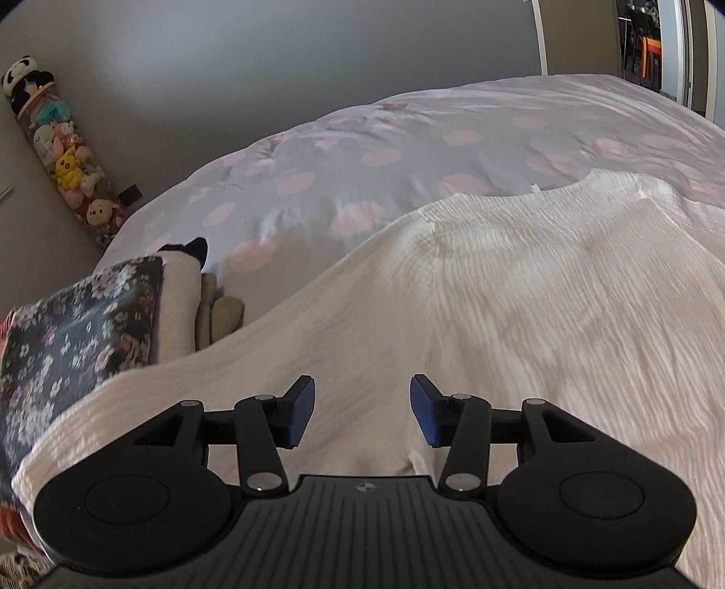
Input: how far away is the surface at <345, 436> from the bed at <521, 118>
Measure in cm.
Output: 65.3 cm.
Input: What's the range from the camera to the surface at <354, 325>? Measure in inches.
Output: 11.7 in.
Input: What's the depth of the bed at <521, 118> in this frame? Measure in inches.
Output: 21.8 in.
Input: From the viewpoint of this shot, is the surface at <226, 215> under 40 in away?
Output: Yes.
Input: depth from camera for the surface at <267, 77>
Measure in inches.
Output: 50.0 in.
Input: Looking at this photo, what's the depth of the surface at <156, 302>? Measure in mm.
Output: 271 mm.
